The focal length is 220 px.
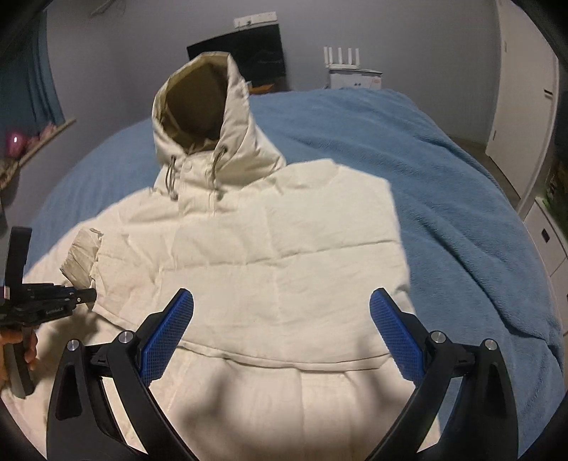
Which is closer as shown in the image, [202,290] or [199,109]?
[202,290]

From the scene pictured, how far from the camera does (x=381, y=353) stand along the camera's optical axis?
149 millimetres

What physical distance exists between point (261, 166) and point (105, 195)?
1.580ft

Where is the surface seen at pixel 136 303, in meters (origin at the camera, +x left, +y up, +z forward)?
(0.170, -0.079, 0.204)

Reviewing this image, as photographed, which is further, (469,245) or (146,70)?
(146,70)

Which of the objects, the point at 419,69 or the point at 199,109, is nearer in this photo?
the point at 199,109

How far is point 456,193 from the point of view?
279mm

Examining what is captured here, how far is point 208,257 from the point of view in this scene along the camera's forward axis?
22.4 centimetres

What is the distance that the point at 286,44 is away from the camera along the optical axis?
1141 millimetres

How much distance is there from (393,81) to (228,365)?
187.6cm

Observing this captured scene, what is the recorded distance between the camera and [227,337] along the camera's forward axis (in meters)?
0.169

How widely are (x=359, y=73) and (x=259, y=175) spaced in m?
1.424

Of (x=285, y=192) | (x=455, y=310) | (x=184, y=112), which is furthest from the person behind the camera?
(x=184, y=112)

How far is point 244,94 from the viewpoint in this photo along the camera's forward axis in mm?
315

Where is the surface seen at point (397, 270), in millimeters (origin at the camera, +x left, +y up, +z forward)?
(-115, -37, 203)

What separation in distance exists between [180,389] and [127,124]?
2.494m

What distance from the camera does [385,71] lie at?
1.182 m

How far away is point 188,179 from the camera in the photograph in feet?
1.104

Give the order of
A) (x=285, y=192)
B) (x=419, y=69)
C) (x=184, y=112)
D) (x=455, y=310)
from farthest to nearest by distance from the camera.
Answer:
(x=419, y=69) → (x=184, y=112) → (x=285, y=192) → (x=455, y=310)

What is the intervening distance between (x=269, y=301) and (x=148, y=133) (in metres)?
0.920

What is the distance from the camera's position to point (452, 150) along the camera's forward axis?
0.347 meters

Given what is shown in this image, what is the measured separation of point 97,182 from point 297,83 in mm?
1460

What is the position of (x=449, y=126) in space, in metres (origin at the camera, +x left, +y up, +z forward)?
(-1.473, 0.962, 1.375)
